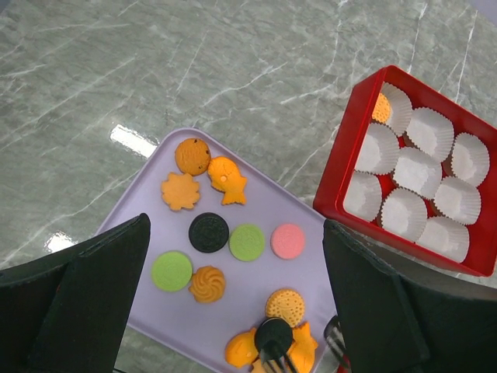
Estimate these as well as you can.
After mirroring the image left-to-right, is the red box at (345,151) on the right or left side?
Left
Swinging the camera right or left: which one points it more at the red box at (345,151)?
Right
